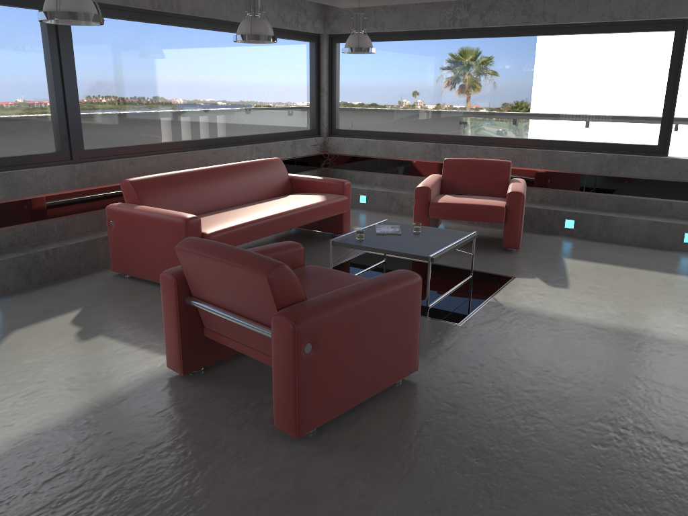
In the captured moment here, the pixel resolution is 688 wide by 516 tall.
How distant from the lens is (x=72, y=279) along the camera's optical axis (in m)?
5.40

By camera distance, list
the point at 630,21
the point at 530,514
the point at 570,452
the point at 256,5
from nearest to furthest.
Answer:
1. the point at 530,514
2. the point at 570,452
3. the point at 256,5
4. the point at 630,21

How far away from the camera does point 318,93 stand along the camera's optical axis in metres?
9.04

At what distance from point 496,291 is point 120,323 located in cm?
310

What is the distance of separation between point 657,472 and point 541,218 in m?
4.90

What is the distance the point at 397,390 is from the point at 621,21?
5.60 meters

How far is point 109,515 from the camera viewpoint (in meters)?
2.44

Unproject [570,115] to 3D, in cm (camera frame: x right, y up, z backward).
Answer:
(282, 178, -742)

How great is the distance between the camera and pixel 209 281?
10.6 ft

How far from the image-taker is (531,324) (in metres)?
4.48

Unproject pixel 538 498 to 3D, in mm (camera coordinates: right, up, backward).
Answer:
(838, -1038, -2567)

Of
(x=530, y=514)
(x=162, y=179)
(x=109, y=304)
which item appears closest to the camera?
(x=530, y=514)

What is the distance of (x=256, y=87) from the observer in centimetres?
792

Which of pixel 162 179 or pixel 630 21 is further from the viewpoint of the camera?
pixel 630 21

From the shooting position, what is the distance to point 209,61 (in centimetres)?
715

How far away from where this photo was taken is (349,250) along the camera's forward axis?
21.2ft

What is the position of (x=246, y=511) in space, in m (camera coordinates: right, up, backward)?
(-0.41, -1.05, -2.47)

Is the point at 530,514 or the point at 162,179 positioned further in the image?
the point at 162,179

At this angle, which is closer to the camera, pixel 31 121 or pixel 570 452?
pixel 570 452

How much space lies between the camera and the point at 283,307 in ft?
9.57

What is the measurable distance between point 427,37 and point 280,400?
257 inches

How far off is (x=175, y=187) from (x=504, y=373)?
3.59 meters

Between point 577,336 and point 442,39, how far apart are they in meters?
5.18
